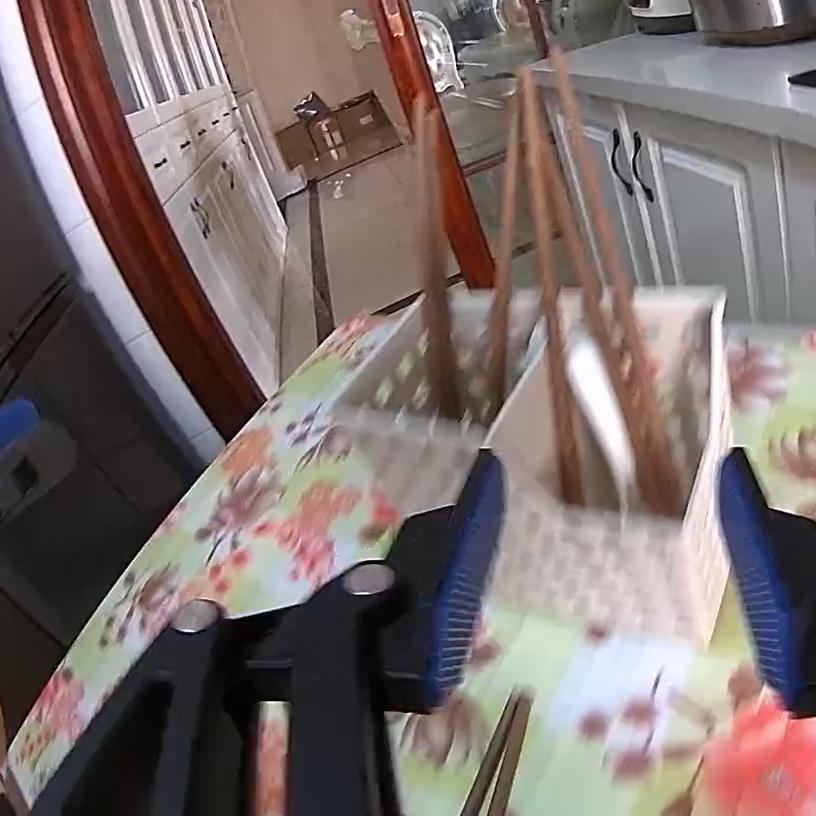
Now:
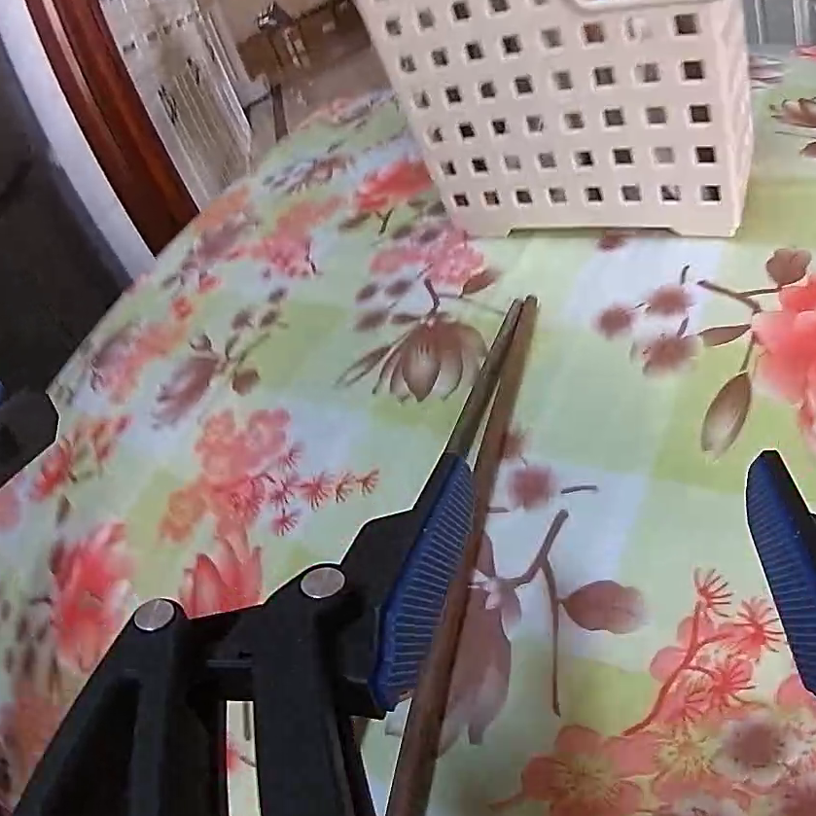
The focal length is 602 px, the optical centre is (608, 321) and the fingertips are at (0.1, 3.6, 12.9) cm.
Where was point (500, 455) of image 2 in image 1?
out of view
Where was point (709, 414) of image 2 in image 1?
out of view
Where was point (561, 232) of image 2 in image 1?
[556, 611]
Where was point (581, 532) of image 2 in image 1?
out of view
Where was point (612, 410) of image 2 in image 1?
[583, 809]
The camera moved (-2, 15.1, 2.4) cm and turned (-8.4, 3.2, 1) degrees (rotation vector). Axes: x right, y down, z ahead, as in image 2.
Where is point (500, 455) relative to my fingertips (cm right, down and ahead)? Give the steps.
Match in image 1: out of view, so can't triangulate
Depth ≈ 19.5 cm
Right of the camera ≈ -3.6 cm
Down from the camera ≈ 4.5 cm
From the fingertips = (right, down, depth) - fingertips = (-3.6, 4.5, 19.5) - (0.1, 3.6, 12.9) = (-3.7, 0.9, 6.6) cm
Would the fingertips close on that exact spot? no
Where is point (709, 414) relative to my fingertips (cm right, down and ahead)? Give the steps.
Match in image 1: out of view, so can't triangulate
Depth ≈ 19.0 cm
Right of the camera = (x - centre x) * depth / focal length = (709 - 608) * 19.0 / 602 = 3.2 cm
Down from the camera = (y - centre y) * depth / focal length = (414 - 321) * 19.0 / 602 = 2.9 cm
From the fingertips = (right, down, depth) - fingertips = (3.2, 2.9, 19.0) - (0.1, 3.6, 12.9) = (3.1, -0.7, 6.1) cm
Would the fingertips close on that exact spot? no
